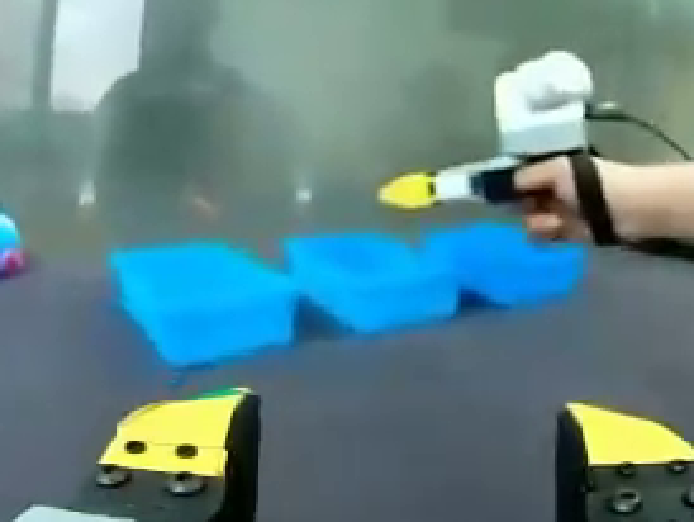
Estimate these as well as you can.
Operator: Would the spot at [523, 84] be more than 7 inches from the camera in this shot?
Robot: yes
Operator: Quick one: the spot at [340, 191] or the spot at [365, 262], which is farther out from the camera?
Robot: The more distant is the spot at [340, 191].
Operator: please estimate depth for the spot at [406, 307]
Answer in inches.
Robot: 18.9 inches, roughly.
Operator: camera to the spot at [525, 277] distance pls
Answer in inches.
Robot: The camera is 21.4 inches from the spot at [525, 277].
Operator: What's the distance between the spot at [376, 165] and the spot at [365, 262]? Answer in inches.
Robot: About 8.1 inches, straight-line.
Operator: Distance of the spot at [490, 358] from the lens? Answer in inches.
Robot: 17.2 inches from the camera.
